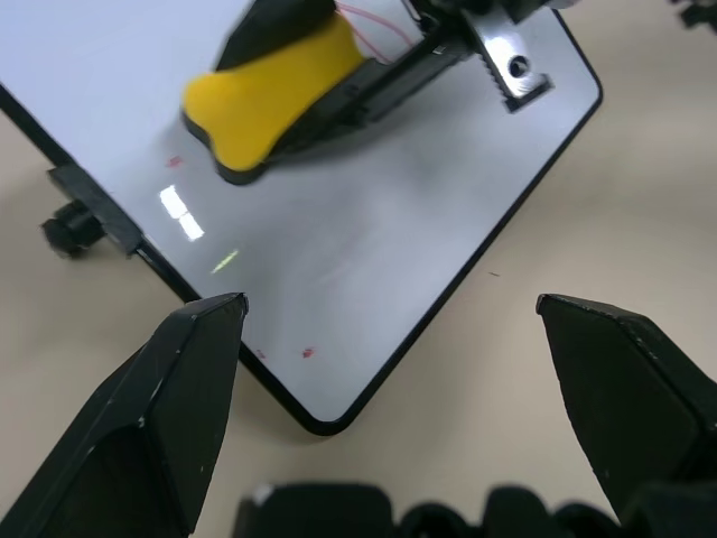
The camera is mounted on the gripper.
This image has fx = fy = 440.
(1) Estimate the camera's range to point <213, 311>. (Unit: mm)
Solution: Estimated at 83 millimeters.
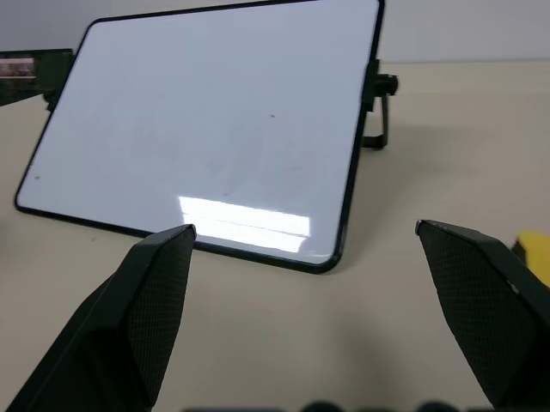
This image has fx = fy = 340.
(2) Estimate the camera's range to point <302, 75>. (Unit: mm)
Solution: Estimated at 257 millimeters.
